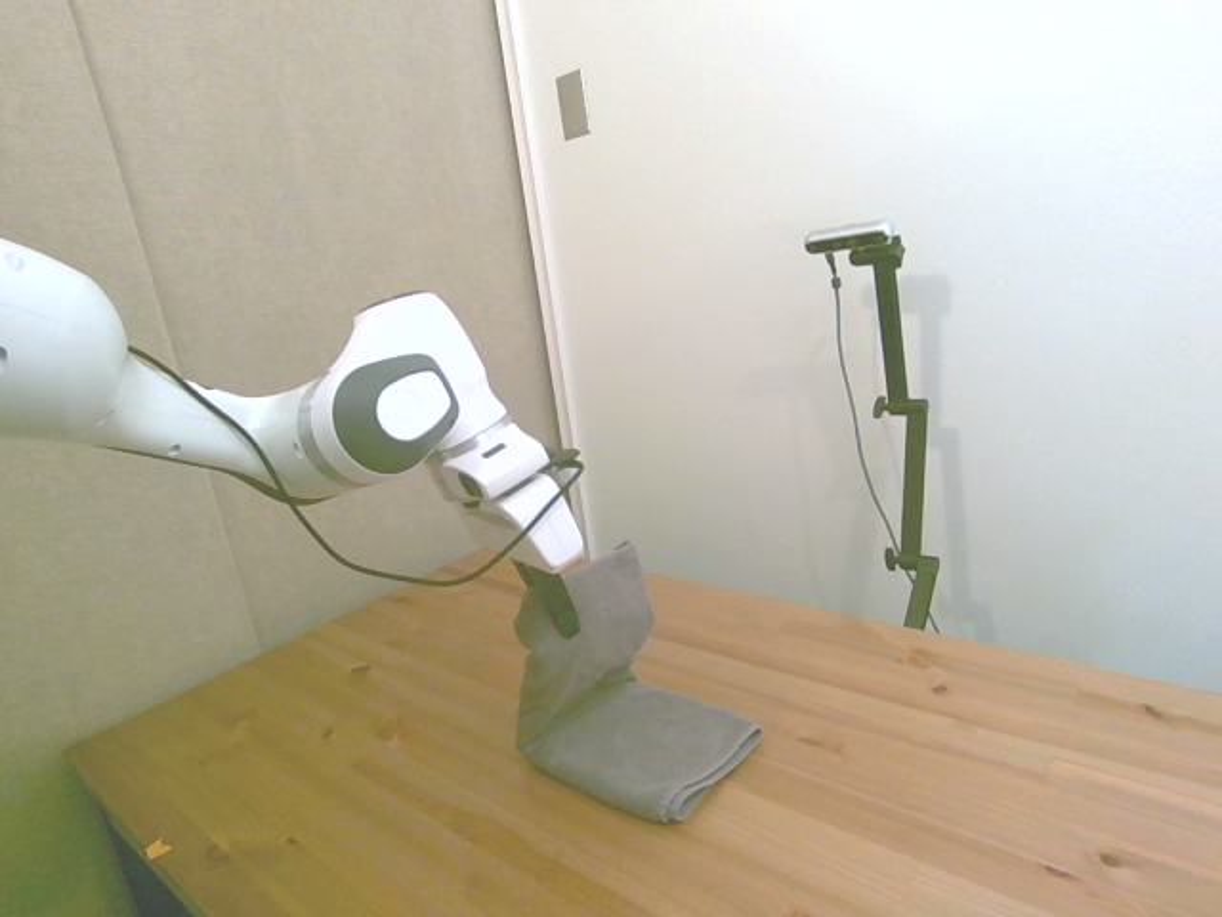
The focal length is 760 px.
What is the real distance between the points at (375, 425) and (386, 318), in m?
0.104
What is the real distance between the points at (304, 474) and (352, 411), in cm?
8.7
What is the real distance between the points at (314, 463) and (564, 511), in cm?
19.8
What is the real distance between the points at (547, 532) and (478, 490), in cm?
6.6
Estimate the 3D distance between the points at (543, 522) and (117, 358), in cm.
31.2
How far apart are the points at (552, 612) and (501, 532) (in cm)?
9.6
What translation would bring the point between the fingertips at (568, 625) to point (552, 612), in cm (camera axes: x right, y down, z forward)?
-1.3, -1.8, -2.2
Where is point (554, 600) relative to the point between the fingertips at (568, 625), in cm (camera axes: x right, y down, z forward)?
-1.1, -2.9, -2.4
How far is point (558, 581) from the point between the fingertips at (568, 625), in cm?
5.4
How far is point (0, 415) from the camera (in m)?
0.405
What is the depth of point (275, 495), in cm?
64.1
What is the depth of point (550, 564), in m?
0.623
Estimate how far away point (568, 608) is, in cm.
73.0
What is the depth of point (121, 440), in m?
0.520
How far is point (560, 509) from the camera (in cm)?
62.5
